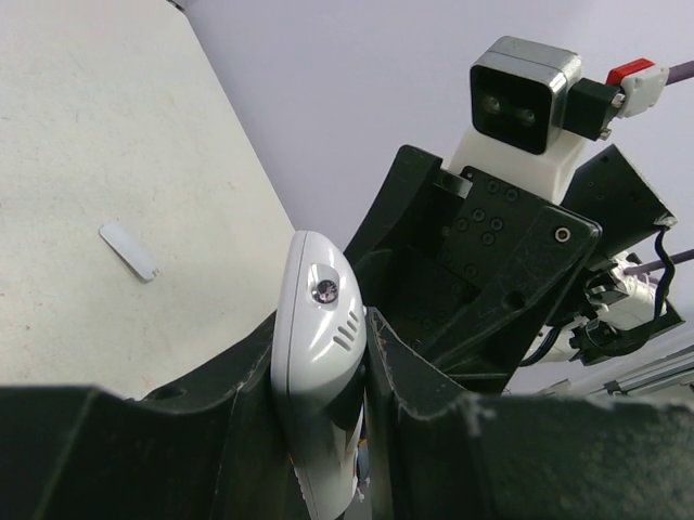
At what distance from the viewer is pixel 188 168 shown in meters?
0.556

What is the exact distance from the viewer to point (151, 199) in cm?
44.9

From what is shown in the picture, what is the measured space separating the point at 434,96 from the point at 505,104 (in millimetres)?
639

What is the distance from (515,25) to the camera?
2.402 ft

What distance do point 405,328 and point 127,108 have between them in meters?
0.437

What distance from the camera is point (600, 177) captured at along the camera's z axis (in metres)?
0.237

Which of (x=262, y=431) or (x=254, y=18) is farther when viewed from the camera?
(x=254, y=18)

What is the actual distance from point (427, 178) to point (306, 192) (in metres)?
0.662

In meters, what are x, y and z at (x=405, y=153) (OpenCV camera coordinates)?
(0.030, -0.056, 0.215)

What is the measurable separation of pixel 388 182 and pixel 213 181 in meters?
0.450

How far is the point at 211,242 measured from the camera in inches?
20.72

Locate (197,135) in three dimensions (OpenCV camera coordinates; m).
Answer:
(-0.216, -0.190, 0.625)

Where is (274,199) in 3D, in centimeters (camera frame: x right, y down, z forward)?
(-13.3, -12.3, 81.0)

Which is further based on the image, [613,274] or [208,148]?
[208,148]

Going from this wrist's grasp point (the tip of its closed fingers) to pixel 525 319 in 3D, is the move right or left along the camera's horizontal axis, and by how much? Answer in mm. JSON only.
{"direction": "right", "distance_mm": 85}

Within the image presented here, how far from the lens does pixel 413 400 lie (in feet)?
0.235

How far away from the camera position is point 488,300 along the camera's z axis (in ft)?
0.576

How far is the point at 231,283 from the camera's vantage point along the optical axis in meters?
0.525

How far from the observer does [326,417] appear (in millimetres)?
94

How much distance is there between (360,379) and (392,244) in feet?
0.396

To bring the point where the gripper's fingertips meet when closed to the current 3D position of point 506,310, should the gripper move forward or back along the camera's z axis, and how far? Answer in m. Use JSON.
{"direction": "forward", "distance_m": 0.023}

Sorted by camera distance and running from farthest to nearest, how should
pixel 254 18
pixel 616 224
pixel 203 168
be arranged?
pixel 254 18, pixel 203 168, pixel 616 224

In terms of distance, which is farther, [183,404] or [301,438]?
[301,438]

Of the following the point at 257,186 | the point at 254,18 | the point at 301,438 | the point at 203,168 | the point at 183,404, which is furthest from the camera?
the point at 254,18

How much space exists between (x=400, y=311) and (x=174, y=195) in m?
0.366

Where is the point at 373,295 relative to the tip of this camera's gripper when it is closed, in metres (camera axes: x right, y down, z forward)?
(0.020, -0.002, 0.070)

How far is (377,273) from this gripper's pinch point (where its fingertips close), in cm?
6.9
